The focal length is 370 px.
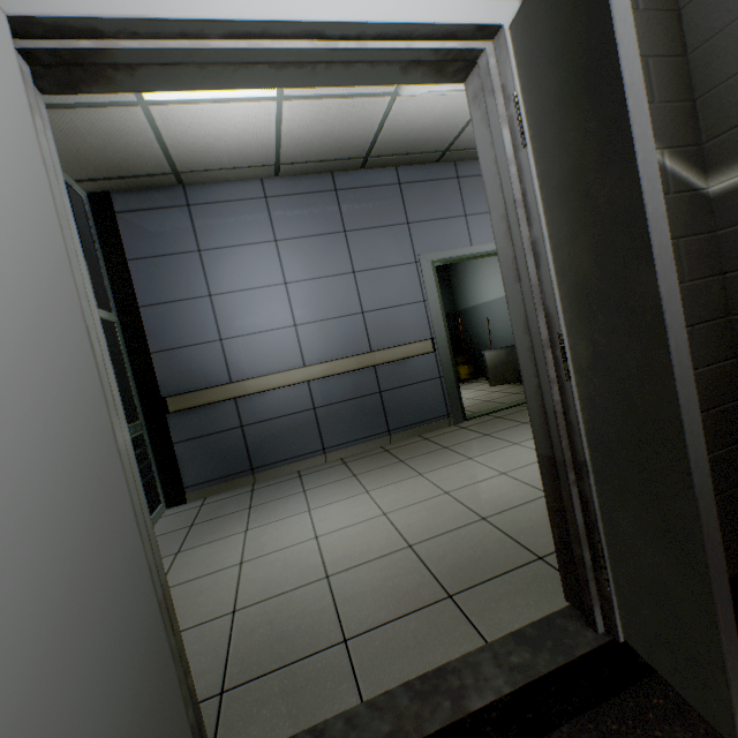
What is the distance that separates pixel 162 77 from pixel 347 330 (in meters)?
3.33

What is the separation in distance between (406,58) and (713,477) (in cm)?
189

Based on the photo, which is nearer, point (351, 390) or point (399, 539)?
point (399, 539)

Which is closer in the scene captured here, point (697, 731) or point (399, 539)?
point (697, 731)

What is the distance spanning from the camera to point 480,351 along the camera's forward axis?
27.0 ft

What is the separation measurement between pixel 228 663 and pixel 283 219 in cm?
396

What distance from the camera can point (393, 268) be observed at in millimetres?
4527

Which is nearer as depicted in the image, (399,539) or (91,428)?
(91,428)

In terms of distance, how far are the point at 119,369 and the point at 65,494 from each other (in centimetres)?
338

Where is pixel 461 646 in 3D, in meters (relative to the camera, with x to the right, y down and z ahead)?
(0.35, 1.06, 1.41)

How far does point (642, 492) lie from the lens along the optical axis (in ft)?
3.43

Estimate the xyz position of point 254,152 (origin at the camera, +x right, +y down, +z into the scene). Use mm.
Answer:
(-1122, -2115, 3609)

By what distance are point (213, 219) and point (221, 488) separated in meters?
2.91

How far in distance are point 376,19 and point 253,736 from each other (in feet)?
7.49

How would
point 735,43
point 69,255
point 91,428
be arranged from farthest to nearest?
point 735,43 → point 69,255 → point 91,428

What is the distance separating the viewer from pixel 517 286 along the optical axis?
54.2 inches

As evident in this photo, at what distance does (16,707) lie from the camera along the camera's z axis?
0.55 m

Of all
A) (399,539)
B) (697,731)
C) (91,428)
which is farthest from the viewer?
(399,539)

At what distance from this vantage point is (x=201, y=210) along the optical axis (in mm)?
3967

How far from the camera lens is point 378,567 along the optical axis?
6.64ft

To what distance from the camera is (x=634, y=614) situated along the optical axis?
1.20 m

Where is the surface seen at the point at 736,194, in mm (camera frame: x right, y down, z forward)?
(1347, -641, 1354)

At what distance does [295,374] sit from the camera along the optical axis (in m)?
4.16
